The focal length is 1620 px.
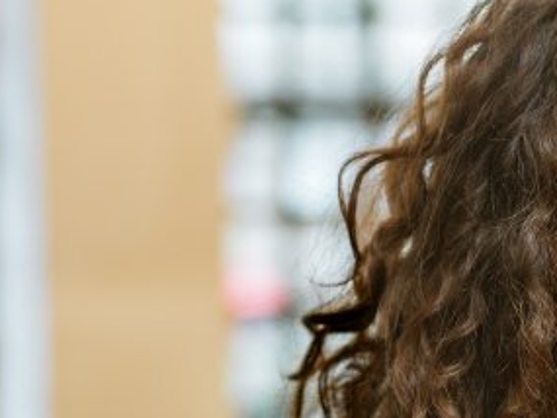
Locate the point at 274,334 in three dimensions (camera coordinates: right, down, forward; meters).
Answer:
(-0.01, 0.34, 4.42)

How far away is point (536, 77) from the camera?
2.07ft

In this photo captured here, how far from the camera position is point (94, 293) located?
3911 millimetres

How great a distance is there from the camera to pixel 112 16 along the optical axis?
153 inches

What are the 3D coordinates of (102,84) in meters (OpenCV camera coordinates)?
(-0.41, -0.29, 3.90)

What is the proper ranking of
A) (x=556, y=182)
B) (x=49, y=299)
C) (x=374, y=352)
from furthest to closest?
(x=49, y=299) > (x=374, y=352) > (x=556, y=182)

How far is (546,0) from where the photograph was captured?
0.65m

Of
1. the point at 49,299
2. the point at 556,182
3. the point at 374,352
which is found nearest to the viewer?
the point at 556,182

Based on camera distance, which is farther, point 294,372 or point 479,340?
point 294,372

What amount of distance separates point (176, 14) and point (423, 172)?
10.8 ft

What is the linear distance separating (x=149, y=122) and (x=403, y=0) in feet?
3.39

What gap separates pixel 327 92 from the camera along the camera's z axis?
14.9 ft

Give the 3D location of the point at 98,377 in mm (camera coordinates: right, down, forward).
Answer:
(-426, 403, 3889)

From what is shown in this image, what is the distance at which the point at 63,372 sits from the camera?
12.7 ft

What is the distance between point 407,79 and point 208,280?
3.24m

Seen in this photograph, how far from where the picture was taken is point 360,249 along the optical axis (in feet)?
2.44

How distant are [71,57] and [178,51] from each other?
26 cm

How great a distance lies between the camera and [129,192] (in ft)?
12.9

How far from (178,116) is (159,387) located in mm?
657

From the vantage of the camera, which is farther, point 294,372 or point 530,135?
point 294,372

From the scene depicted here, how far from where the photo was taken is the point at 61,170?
385cm

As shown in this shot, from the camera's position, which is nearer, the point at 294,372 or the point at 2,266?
the point at 294,372

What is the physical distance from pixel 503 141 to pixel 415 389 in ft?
0.37
